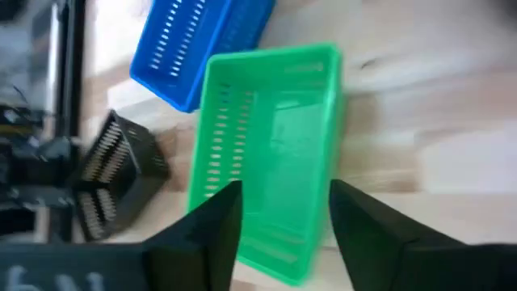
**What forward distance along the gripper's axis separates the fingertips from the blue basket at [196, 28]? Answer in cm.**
Approximately 25 cm.

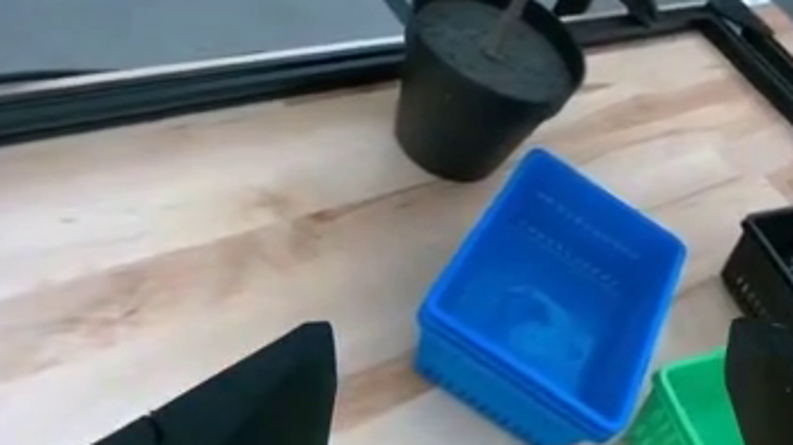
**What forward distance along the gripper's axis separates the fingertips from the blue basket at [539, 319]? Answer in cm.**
Approximately 31 cm.

